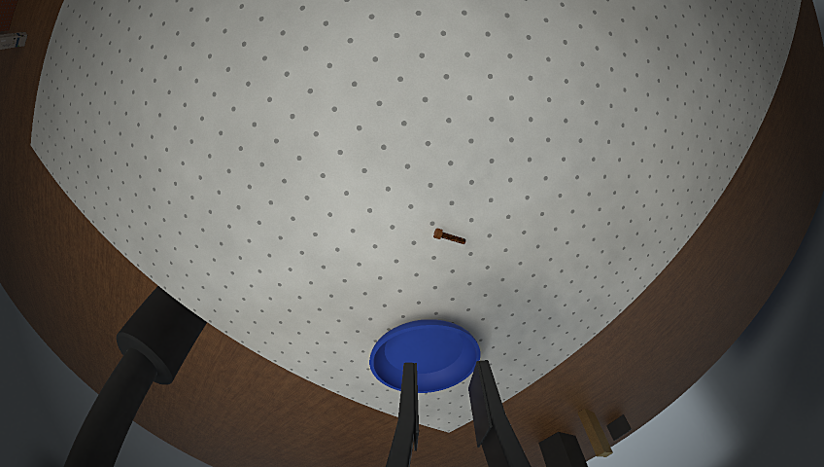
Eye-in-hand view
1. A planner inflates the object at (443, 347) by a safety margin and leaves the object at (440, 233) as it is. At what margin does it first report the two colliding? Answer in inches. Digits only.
2.3
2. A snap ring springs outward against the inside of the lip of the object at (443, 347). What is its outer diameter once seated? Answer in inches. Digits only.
3.3
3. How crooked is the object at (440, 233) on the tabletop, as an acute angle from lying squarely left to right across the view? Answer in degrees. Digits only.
20
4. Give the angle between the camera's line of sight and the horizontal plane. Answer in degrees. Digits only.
63
